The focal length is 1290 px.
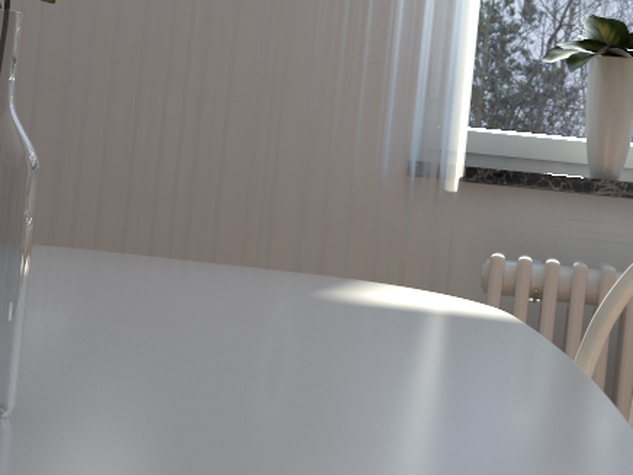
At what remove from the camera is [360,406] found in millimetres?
715

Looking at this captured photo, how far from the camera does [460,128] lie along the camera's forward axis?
2.42 meters

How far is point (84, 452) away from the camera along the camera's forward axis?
549mm

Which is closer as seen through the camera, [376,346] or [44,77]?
[376,346]

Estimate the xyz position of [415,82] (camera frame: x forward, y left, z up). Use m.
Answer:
(2.46, -0.19, 0.30)

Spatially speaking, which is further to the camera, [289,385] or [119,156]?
[119,156]

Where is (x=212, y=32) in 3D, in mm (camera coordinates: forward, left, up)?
(2492, 200, 397)

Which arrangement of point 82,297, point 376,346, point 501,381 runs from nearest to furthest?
1. point 501,381
2. point 376,346
3. point 82,297

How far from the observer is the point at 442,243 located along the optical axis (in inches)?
96.0

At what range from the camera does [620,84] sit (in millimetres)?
2445

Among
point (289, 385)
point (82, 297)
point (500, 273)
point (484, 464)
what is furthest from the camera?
point (500, 273)

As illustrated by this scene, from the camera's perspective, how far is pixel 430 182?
245 centimetres

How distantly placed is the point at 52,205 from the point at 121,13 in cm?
40

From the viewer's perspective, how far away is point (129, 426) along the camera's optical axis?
2.00 ft

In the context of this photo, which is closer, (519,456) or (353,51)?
(519,456)

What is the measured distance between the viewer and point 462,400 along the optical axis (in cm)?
76

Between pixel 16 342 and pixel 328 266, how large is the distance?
1884mm

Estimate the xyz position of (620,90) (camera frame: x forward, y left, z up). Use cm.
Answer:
(245, -59, 28)

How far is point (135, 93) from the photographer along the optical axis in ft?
8.37

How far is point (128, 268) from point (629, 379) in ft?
3.77

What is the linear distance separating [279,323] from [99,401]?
1.31ft

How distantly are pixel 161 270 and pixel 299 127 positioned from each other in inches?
43.7

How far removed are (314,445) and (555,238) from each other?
1.94 metres
